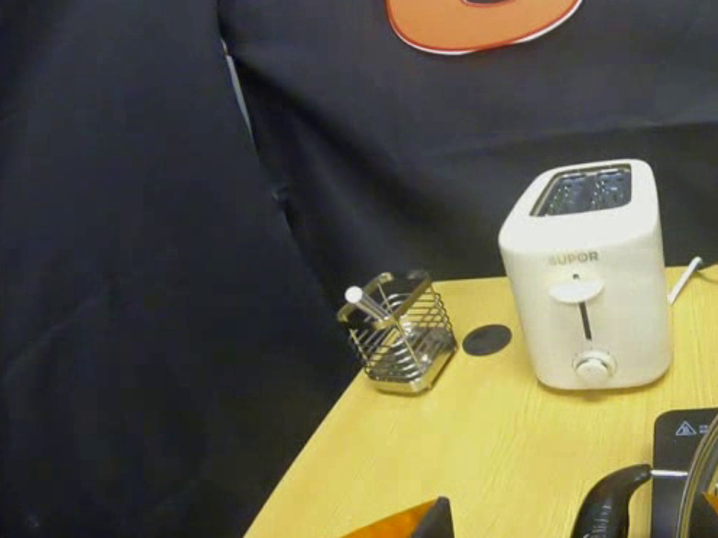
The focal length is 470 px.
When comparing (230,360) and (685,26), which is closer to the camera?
(685,26)

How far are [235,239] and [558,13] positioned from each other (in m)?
0.537

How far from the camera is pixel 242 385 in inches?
26.53

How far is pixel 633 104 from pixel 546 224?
0.298 metres

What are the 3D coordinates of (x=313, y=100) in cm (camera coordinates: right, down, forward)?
(-9.1, -27.4, 65.2)

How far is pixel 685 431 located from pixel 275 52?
0.747 metres

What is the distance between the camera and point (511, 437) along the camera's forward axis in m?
0.312

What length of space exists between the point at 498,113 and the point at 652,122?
190 millimetres

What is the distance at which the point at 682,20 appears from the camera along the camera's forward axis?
0.369 m

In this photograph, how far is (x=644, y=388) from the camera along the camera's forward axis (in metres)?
0.296

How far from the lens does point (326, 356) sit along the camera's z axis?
0.756 m

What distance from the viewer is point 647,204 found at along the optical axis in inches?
10.72

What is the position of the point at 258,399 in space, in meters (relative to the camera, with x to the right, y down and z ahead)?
(-0.171, 0.213, 0.688)

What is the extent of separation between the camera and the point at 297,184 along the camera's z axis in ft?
2.347

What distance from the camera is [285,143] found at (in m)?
0.702

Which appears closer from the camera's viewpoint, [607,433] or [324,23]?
[607,433]

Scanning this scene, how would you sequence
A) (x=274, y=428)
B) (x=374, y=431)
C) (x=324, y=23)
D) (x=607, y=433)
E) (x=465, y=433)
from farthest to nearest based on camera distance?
(x=274, y=428), (x=324, y=23), (x=374, y=431), (x=465, y=433), (x=607, y=433)

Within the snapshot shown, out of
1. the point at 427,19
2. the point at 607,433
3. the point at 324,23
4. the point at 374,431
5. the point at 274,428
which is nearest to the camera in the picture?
the point at 607,433

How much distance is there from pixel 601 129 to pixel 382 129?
0.952ft

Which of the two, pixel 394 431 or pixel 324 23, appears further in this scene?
pixel 324 23

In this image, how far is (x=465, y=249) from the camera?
640 millimetres

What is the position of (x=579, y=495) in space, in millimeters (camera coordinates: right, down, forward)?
(127, 166, 237)

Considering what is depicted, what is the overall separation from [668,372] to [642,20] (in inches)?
17.82
